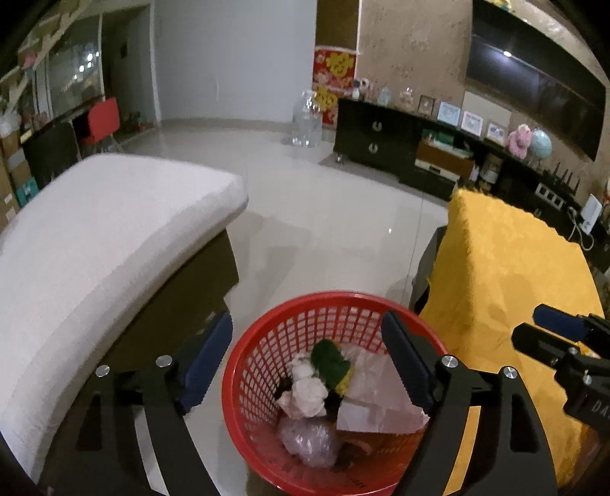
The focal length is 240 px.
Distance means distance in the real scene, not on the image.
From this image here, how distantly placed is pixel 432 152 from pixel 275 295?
1181 mm

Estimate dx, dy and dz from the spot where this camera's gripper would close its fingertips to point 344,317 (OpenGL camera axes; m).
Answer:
(0.045, -0.039, -0.132)

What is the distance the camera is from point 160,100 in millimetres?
2319

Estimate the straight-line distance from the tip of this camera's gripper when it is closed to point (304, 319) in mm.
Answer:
128

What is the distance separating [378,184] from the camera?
127.8 cm

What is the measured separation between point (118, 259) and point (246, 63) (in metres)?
2.28

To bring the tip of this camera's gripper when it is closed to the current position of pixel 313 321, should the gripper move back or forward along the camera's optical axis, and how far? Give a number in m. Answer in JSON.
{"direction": "forward", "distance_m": 0.129}

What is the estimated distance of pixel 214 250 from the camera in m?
0.43

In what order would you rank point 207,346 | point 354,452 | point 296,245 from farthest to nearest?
point 296,245
point 354,452
point 207,346

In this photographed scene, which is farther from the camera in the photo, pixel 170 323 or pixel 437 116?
pixel 437 116

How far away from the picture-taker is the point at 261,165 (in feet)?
4.60

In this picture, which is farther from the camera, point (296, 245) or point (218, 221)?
point (296, 245)

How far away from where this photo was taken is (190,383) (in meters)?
0.06

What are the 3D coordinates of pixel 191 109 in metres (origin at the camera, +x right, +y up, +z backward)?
(-1.387, 1.751, -2.231)

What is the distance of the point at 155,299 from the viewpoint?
323 mm

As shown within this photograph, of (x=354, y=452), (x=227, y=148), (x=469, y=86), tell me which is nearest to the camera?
(x=354, y=452)

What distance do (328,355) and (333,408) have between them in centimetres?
7.3

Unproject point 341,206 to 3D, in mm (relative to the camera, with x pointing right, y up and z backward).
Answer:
(167, 221, -1088)

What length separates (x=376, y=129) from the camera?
1178 millimetres

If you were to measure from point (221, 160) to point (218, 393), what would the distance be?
1458 millimetres

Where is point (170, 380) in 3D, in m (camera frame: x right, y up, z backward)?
(-0.047, -0.044, -0.063)

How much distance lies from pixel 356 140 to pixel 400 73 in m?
0.69

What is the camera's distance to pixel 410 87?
1.23 metres

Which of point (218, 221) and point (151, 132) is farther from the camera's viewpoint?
point (151, 132)

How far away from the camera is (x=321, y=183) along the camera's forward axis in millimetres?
1248

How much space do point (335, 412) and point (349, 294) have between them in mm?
151

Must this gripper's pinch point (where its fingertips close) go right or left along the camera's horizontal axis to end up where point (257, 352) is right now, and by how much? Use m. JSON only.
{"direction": "left", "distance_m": 0.047}
